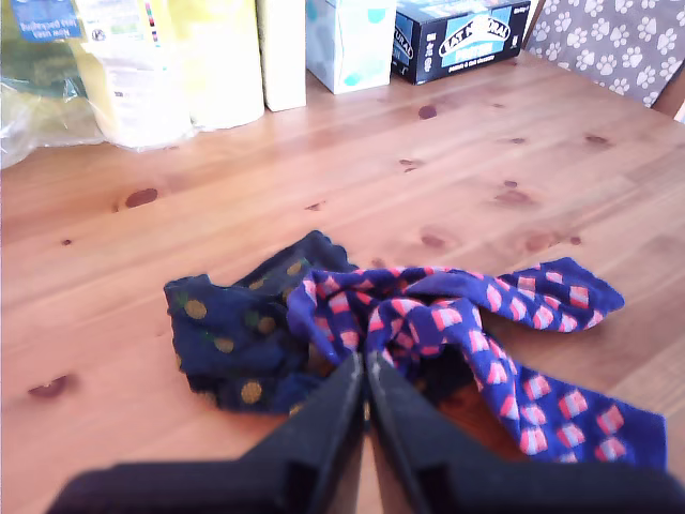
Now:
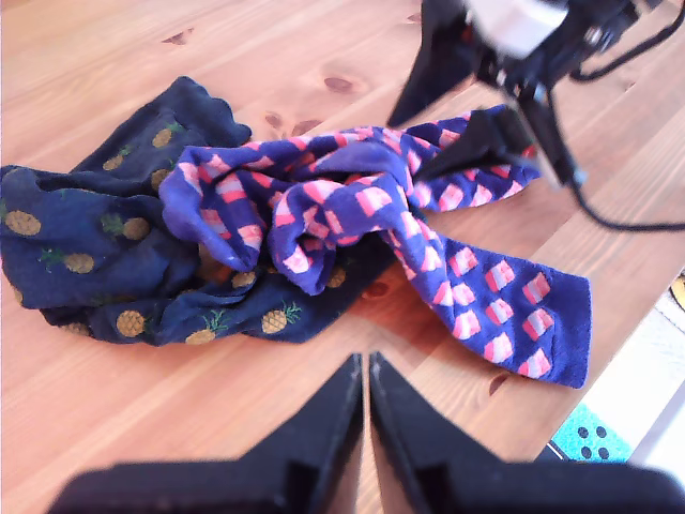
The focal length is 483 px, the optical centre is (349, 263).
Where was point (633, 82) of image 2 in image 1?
out of view
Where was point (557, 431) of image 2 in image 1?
hidden
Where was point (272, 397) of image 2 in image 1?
hidden
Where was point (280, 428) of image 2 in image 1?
on the gripper
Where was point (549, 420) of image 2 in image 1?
hidden
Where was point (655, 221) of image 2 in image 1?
out of view
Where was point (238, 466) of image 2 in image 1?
on the gripper
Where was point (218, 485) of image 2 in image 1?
on the gripper
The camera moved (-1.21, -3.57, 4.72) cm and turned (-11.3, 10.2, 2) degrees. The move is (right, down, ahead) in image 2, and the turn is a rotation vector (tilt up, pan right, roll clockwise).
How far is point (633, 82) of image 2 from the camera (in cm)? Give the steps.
In image 1: out of view, so can't triangulate
Depth by eye ≈ 46.1 cm
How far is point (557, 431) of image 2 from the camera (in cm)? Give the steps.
In image 1: hidden, so can't triangulate
Depth by eye ≈ 30.3 cm
